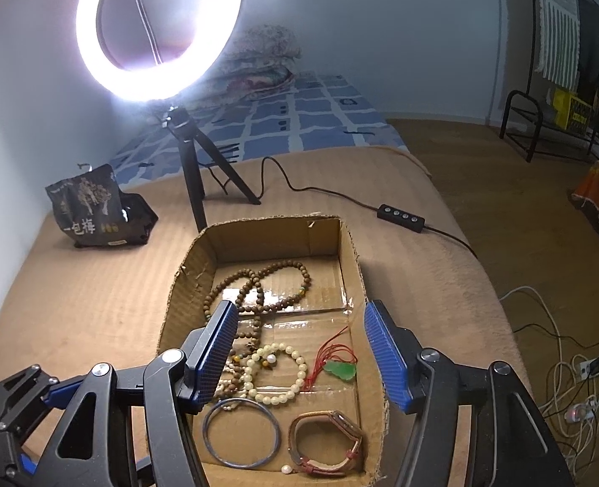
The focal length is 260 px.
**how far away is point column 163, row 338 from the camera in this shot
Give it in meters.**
0.195 m.

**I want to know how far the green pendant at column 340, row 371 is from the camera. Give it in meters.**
0.214 m.

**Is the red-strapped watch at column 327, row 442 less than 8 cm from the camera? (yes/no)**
No.

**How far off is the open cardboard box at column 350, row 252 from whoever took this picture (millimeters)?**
248 mm.

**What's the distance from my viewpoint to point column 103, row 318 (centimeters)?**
27.9 cm.

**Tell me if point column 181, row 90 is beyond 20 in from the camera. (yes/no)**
No.

